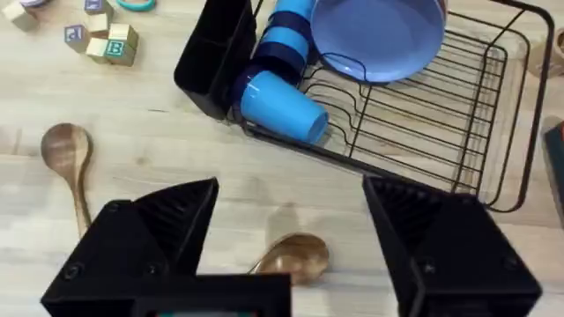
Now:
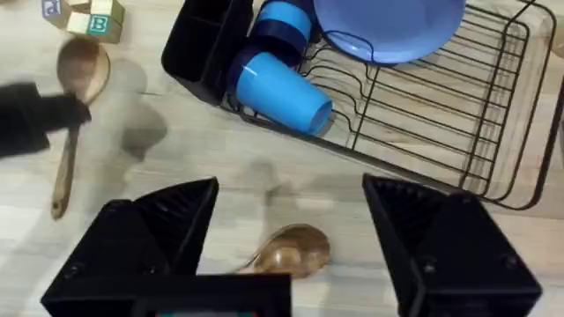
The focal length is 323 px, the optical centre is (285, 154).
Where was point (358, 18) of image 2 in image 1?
[350, 41]
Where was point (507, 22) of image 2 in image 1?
[486, 46]
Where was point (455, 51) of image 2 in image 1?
[440, 71]
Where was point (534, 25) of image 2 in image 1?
[511, 49]
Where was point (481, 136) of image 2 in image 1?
[469, 148]
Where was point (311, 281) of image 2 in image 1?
[311, 288]
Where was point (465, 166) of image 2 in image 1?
[455, 176]
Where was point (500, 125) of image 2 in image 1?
[486, 138]
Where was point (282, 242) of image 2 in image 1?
[282, 250]
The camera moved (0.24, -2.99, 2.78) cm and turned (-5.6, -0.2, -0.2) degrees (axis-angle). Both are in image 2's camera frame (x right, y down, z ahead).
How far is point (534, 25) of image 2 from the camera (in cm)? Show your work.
In image 1: (511, 49)
Lens distortion: small
With the camera's turn undone = (511, 49) rotated by (5.6, 0.2, 0.2) degrees = (522, 13)
Disparity in x = 522 - 534 = -12 px
Pixels from centre = 522 - 285 = 237 px
Depth = (focal length × move right - pixels from centre × move ahead) / disparity = (323 × 0.24 - 237 × 2.78) / (-12) = (77.52 - 658.86) / (-12) = -581.34 / (-12) = 48.4 cm
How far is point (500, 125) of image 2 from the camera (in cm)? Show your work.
In image 1: (486, 138)
Lens distortion: small
With the camera's turn undone = (486, 138) rotated by (5.6, 0.2, 0.2) degrees = (490, 107)
Disparity in y = 107 - 125 = -18 px
Pixels from centre = 107 - 154 = -47 px
Depth = (focal length × move down - pixels from centre × move ahead) / disparity = (323 × (-2.99) - (-47) × 2.78) / (-18) = (-965.77 - (-130.66)) / (-18) = -835.11 / (-18) = 46.4 cm
